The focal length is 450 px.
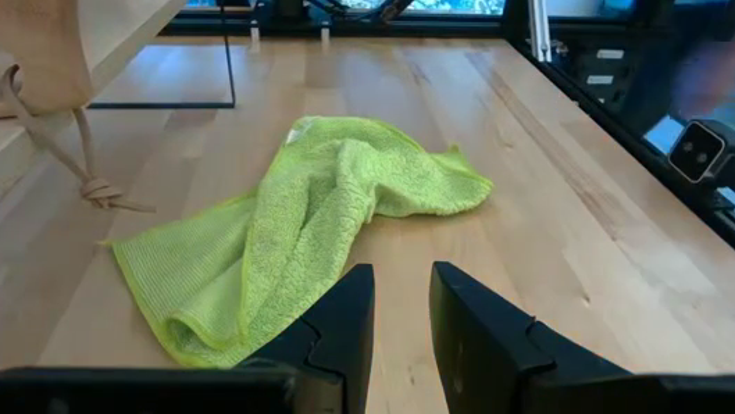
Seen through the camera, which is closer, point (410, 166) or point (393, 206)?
point (393, 206)

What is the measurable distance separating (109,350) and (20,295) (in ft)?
0.26

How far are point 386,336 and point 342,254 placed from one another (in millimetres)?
56

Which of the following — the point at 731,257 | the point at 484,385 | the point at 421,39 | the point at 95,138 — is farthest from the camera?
the point at 421,39

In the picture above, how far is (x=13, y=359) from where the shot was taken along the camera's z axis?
0.23 meters

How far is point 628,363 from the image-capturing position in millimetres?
250

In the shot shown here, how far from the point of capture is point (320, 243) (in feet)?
0.94

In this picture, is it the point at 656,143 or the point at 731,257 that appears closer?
the point at 731,257

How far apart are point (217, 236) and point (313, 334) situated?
0.817 ft

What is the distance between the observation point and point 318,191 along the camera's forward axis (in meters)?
0.34

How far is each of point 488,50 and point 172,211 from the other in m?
0.56

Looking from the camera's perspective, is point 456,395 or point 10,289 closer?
point 456,395

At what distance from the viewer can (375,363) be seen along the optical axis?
0.797 feet

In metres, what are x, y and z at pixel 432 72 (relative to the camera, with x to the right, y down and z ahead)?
(0.089, -0.182, 0.613)

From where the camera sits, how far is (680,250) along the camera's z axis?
336 mm

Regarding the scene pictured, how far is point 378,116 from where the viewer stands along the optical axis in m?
0.50

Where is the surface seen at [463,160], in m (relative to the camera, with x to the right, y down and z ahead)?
(0.089, -0.043, 0.419)

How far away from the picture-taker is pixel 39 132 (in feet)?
0.51

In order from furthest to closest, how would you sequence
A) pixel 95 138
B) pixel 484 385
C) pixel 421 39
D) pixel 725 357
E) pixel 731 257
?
pixel 421 39
pixel 95 138
pixel 731 257
pixel 725 357
pixel 484 385

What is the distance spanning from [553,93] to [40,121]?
558 millimetres

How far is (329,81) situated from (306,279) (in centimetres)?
36.6

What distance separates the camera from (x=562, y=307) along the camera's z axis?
281 millimetres

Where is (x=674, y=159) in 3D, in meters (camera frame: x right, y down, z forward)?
(0.281, -0.044, 0.412)
